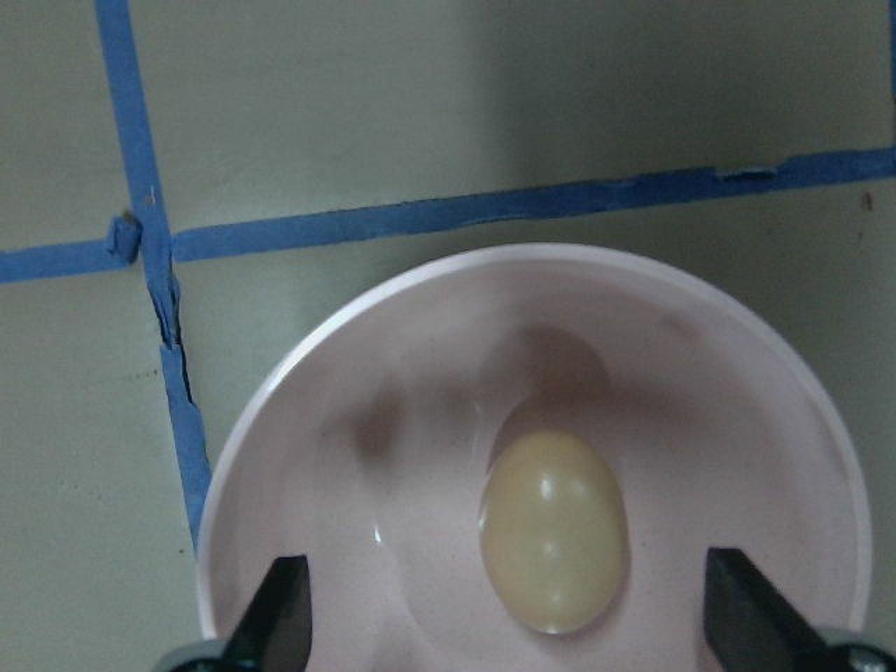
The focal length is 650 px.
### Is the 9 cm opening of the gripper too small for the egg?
no

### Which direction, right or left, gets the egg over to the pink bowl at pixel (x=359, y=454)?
left

